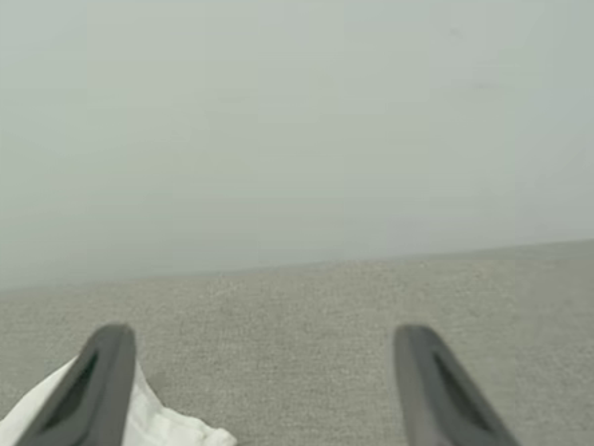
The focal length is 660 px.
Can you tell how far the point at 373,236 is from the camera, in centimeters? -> Somewhere near 68.2 cm.
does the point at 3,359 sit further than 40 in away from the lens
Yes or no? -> no
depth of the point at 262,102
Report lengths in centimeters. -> Estimated at 62.4 cm.
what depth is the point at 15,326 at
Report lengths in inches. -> Looks like 17.9 in.
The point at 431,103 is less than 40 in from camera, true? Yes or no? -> yes
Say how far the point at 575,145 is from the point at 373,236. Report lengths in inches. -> It comes to 8.1 in.
